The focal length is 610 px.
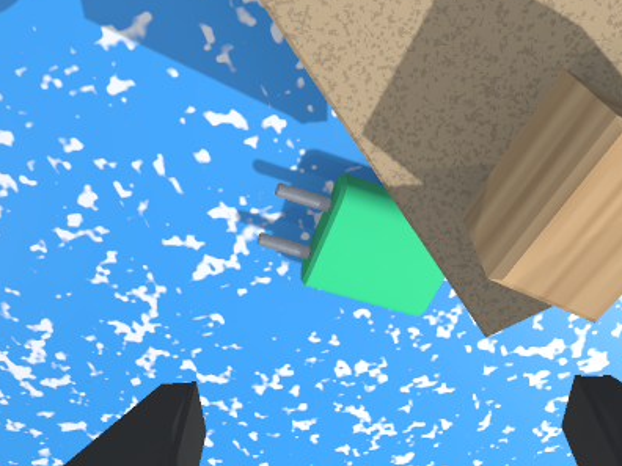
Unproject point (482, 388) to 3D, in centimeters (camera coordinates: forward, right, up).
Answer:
(24.7, 7.1, -6.5)

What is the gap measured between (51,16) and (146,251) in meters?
0.077

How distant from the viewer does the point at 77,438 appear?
10.19 inches

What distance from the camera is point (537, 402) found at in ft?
0.825

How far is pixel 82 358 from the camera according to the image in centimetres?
23.4

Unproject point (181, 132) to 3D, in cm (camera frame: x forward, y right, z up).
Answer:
(18.7, -3.9, 3.0)

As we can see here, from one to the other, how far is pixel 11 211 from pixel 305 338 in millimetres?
110

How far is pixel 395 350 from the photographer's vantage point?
235mm

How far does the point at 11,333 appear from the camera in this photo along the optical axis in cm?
22.7

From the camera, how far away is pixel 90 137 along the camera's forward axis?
18.7 centimetres

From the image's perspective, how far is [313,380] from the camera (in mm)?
243

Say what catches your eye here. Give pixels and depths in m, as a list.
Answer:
- box (531, 5): 0.089 m
- block (586, 200): 0.082 m
- charger (362, 248): 0.192 m

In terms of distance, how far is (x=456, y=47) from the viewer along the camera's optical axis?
0.303ft
